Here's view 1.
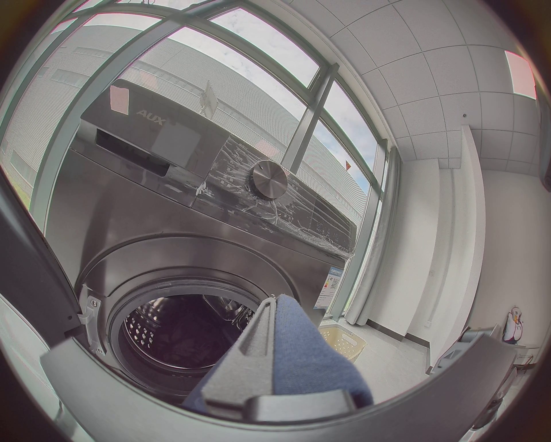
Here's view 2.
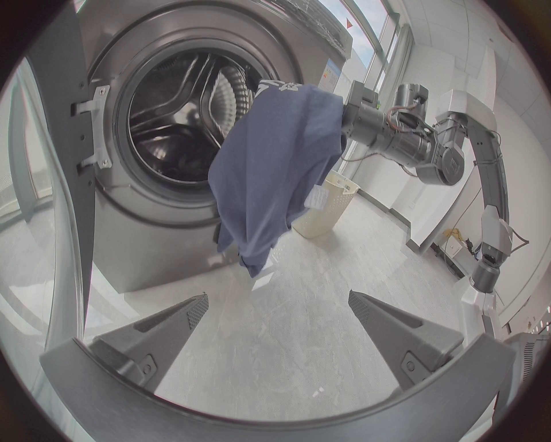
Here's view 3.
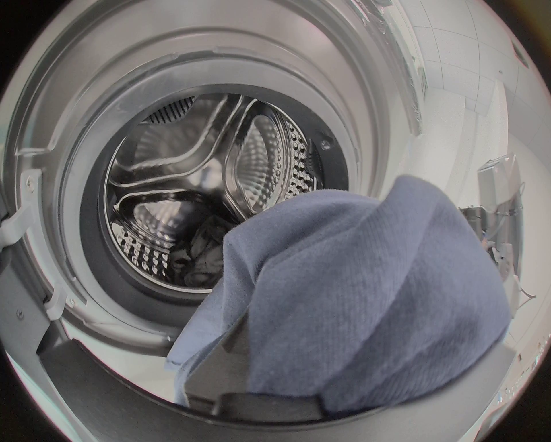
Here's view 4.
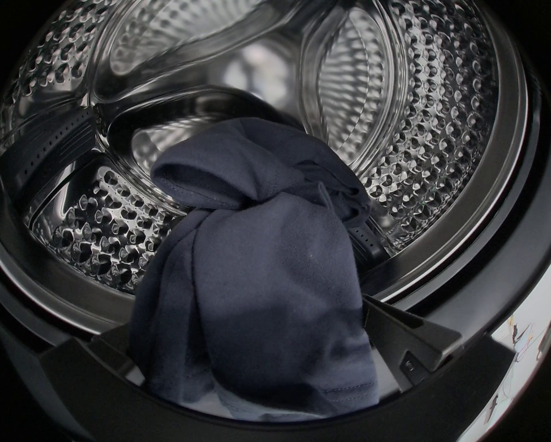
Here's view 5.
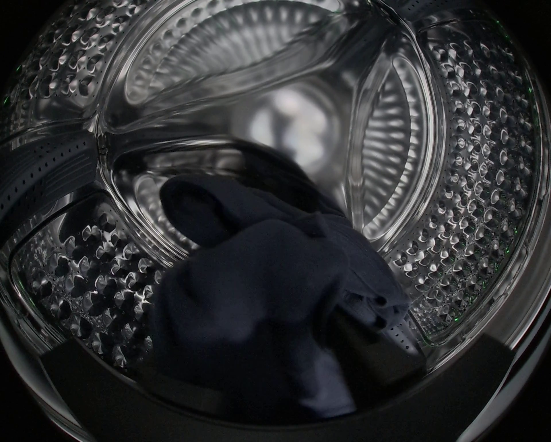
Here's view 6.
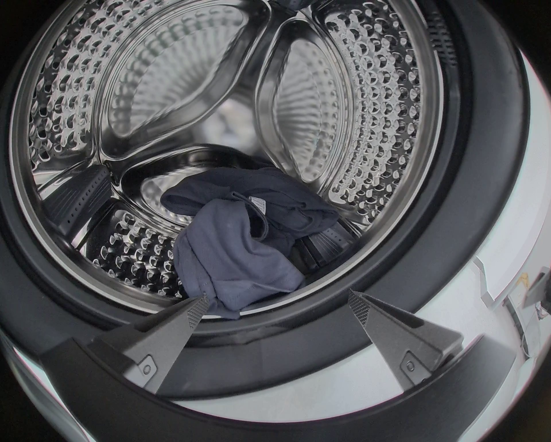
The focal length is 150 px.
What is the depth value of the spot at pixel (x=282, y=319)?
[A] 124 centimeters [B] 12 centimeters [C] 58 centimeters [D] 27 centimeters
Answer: [B] 12 centimeters
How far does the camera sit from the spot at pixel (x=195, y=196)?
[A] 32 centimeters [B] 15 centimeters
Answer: [B] 15 centimeters
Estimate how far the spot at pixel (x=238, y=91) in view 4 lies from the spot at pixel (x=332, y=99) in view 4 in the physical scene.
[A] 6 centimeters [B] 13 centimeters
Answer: [B] 13 centimeters
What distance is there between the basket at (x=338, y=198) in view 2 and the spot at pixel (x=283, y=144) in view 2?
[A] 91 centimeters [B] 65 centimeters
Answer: [B] 65 centimeters
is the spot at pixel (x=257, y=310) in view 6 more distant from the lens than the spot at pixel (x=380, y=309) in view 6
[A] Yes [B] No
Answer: [A] Yes
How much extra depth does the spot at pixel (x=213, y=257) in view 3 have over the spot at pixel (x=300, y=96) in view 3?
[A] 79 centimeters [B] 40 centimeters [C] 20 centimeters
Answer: [C] 20 centimeters
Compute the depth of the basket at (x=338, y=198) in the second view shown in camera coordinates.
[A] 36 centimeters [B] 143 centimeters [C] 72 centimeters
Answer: [C] 72 centimeters
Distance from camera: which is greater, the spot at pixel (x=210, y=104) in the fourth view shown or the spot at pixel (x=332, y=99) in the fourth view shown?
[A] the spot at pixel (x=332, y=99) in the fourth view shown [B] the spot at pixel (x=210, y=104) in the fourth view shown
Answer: [A] the spot at pixel (x=332, y=99) in the fourth view shown
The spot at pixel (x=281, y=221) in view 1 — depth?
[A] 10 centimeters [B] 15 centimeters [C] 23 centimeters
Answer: [C] 23 centimeters
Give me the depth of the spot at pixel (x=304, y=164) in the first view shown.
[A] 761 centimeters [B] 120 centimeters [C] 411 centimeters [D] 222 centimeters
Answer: [B] 120 centimeters
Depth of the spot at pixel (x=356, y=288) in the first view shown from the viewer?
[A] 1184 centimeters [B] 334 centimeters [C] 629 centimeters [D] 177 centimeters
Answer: [D] 177 centimeters
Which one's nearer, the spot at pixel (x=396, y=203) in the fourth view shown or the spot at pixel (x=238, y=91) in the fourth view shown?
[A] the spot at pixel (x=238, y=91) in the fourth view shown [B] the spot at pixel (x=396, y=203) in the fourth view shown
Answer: [A] the spot at pixel (x=238, y=91) in the fourth view shown
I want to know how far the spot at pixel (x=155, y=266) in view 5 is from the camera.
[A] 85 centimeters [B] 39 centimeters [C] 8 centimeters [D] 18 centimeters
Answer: [D] 18 centimeters
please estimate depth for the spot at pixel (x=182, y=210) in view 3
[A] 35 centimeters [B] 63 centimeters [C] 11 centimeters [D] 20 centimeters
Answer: [A] 35 centimeters
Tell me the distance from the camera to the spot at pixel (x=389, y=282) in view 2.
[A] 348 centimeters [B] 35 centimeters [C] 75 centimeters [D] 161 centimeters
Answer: [C] 75 centimeters
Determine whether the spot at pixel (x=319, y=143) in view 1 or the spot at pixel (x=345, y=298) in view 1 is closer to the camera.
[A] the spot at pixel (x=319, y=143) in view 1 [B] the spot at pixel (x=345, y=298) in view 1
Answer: [A] the spot at pixel (x=319, y=143) in view 1
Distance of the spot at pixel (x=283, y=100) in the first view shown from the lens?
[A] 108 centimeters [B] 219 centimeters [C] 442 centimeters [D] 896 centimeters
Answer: [A] 108 centimeters
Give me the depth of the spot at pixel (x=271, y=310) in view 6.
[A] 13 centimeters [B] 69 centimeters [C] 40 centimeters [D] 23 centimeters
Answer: [A] 13 centimeters
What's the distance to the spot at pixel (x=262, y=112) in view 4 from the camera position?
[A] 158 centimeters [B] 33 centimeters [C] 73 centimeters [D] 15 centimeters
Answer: [D] 15 centimeters
